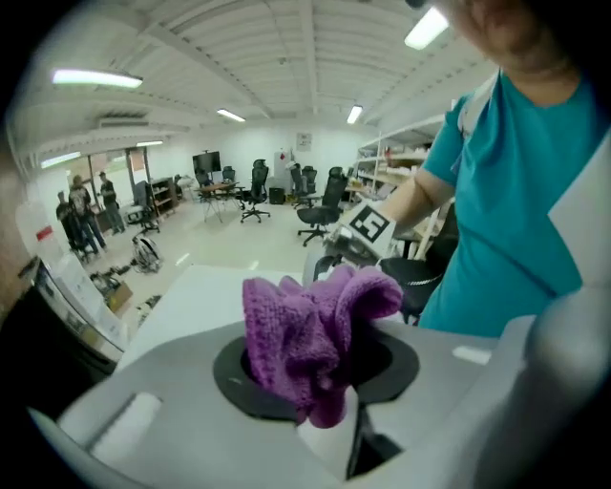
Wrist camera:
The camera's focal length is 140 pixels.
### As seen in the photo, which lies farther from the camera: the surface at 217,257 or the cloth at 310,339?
surface at 217,257

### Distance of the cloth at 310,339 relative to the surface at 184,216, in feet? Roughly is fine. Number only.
14

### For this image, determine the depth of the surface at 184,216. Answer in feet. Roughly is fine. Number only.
10

